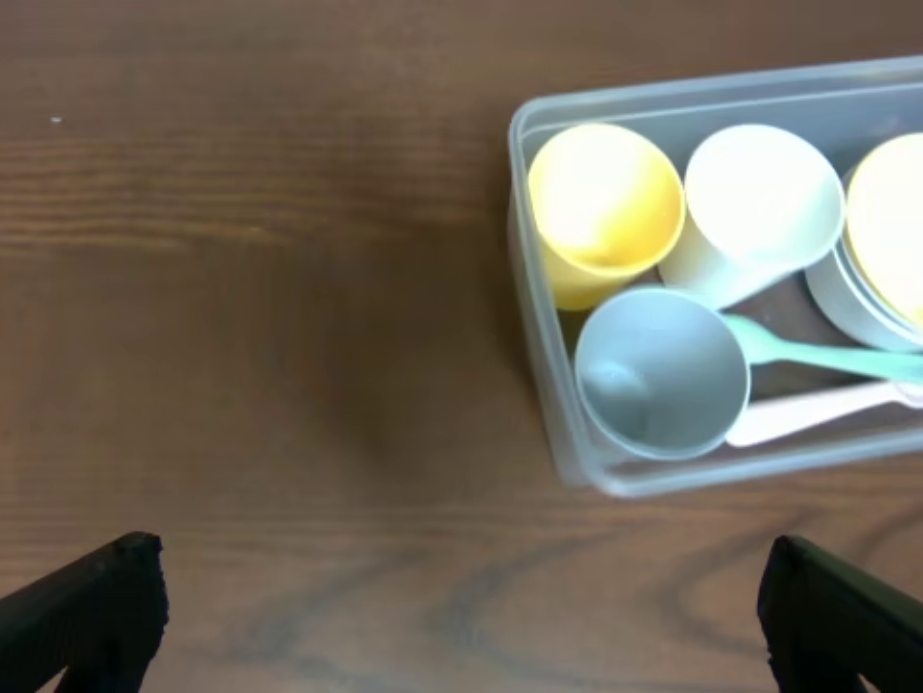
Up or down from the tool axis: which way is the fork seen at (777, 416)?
down
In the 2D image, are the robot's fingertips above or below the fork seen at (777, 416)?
Below.
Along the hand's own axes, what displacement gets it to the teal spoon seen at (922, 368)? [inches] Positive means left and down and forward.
[-10.3, 3.6, 9.3]
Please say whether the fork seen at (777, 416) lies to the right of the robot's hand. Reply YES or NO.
YES.
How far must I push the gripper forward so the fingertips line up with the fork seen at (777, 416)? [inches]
8.7
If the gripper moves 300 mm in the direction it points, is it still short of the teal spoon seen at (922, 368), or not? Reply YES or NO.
NO.
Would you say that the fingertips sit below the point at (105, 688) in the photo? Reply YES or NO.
NO.
